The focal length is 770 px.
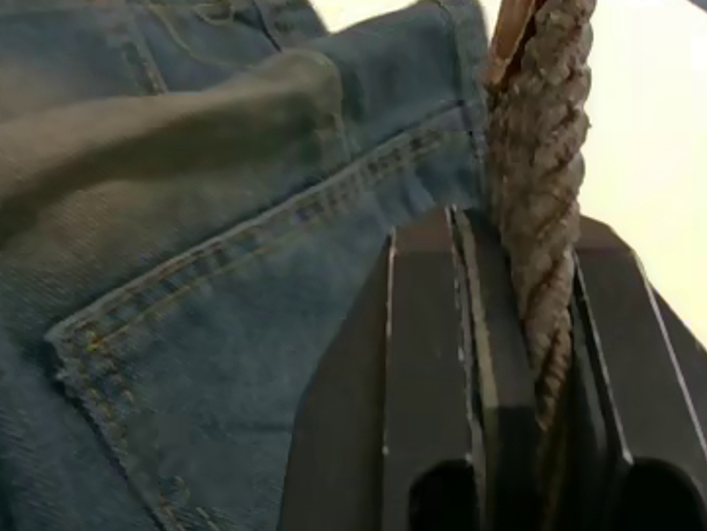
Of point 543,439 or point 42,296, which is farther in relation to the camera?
point 42,296

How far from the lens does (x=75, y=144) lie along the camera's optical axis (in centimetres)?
22.5

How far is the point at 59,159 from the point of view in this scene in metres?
0.225

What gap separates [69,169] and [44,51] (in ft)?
0.323

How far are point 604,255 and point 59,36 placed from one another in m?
0.283

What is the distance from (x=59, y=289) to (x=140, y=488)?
0.184 ft

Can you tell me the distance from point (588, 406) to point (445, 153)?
23.4cm

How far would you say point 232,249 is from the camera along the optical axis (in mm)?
241

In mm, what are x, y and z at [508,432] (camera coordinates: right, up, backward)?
(12, -13, -61)

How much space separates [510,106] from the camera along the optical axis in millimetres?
77

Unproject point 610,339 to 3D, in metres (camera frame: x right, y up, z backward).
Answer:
(0.021, -0.006, -0.062)

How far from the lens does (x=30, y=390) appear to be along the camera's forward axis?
20.2 centimetres

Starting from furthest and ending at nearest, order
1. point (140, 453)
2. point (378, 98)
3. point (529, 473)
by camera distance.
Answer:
point (378, 98), point (140, 453), point (529, 473)

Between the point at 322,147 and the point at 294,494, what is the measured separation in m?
0.214

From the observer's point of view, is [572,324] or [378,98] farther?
[378,98]

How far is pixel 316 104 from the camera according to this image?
0.856 ft

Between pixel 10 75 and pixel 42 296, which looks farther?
pixel 10 75

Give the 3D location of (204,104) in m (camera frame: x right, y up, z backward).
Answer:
(-0.045, 0.050, -0.242)

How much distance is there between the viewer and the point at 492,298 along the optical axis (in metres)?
0.068

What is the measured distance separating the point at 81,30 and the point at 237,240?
130 mm

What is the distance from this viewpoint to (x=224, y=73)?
12.56 inches

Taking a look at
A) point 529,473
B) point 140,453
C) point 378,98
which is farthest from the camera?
point 378,98

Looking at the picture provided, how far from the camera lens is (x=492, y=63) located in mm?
84
